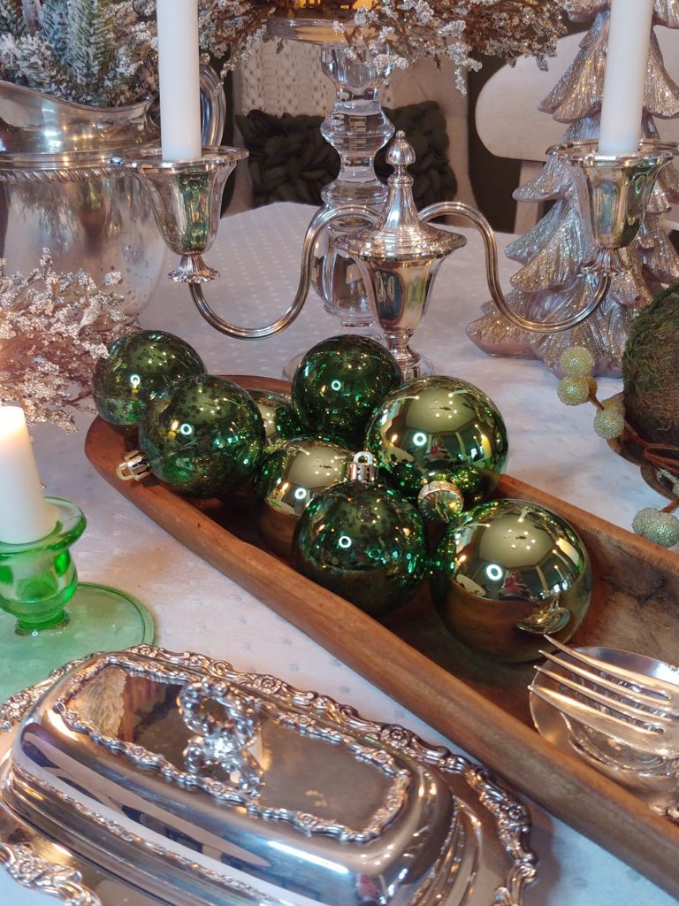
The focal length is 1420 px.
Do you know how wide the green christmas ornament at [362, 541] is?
6.4 centimeters
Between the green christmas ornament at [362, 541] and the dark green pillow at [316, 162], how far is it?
172.3 centimeters
